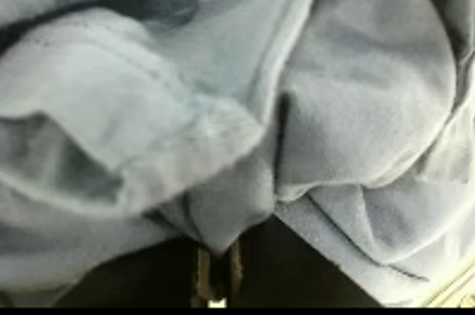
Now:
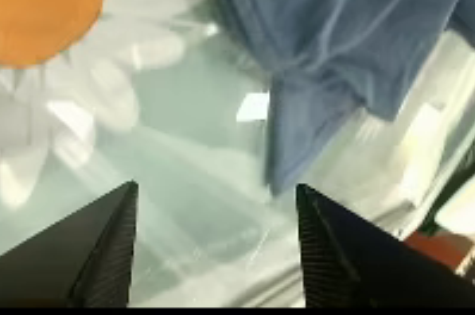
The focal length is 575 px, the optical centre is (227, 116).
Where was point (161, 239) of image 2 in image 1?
out of view
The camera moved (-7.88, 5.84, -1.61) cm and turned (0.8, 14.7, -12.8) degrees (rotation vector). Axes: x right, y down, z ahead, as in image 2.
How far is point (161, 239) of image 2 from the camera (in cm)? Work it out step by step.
In image 1: out of view, so can't triangulate
Estimated depth ≈ 25.1 cm
